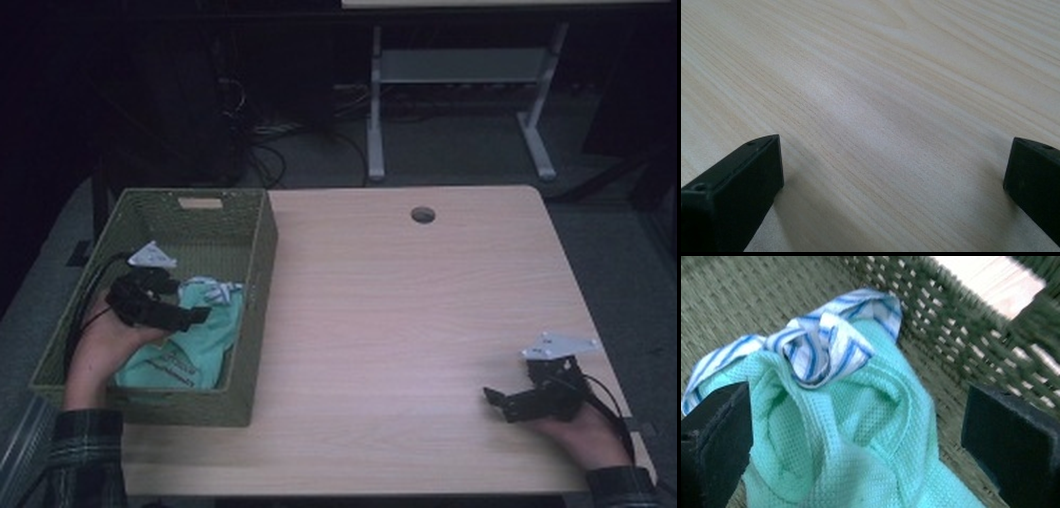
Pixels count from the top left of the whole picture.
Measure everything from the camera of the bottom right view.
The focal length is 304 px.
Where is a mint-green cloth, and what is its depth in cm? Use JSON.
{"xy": [850, 458], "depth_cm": 14.9}
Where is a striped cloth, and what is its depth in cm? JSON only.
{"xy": [829, 342], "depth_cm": 15.3}
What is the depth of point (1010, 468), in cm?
7.9
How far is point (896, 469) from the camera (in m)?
0.16
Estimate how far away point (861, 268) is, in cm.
21.3
